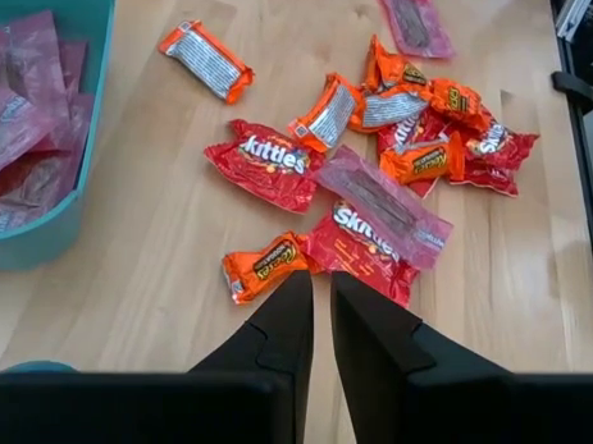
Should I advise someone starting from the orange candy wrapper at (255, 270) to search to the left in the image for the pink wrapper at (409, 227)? No
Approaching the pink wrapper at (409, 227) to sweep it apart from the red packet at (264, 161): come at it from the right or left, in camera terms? Left
